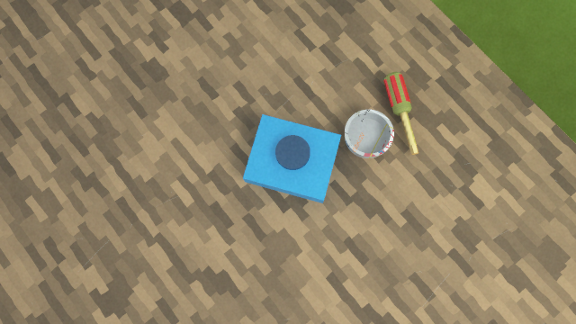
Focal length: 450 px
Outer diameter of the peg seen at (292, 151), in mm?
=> 38 mm.
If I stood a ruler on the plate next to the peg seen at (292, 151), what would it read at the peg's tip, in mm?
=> 7 mm.
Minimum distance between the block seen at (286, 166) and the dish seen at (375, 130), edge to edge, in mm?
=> 4 mm.
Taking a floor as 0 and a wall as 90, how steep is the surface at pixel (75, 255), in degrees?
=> 0 deg.
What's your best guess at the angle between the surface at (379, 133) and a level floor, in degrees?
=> 1 deg.
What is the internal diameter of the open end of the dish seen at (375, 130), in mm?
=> 47 mm.
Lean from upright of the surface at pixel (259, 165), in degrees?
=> 90 deg.
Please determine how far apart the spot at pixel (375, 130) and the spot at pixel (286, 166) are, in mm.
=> 115 mm.
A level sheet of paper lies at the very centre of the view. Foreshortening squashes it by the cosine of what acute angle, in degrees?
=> 13 deg.
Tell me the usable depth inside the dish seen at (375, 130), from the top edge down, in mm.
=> 16 mm.
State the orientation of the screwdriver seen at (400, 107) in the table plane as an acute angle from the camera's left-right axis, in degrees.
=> 78 deg.
